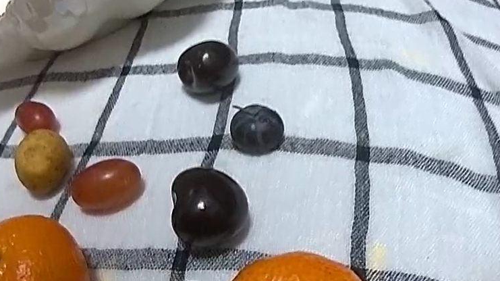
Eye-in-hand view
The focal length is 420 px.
- the blue berry seen at (x=255, y=126), width
Answer in a sentence.
- It's about 21 mm across.
- Estimate the distance that separates the blue berry seen at (x=255, y=126) and the checked cloth seen at (x=442, y=157). Tell me briefly.
- Roughly 76 mm in a straight line.
